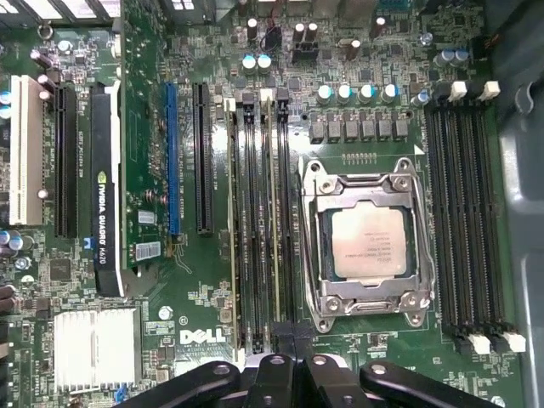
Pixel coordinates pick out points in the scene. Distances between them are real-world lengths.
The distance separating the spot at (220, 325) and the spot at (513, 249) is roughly 18.4 cm.
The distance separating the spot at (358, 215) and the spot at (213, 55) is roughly 13.3 cm.
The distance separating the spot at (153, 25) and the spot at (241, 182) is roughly 9.6 cm.
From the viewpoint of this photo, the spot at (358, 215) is 19.9 cm away.
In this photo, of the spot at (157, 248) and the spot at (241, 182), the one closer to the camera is the spot at (157, 248).
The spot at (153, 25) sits 17.5 cm from the camera.
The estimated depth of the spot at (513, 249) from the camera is 20.4 cm.
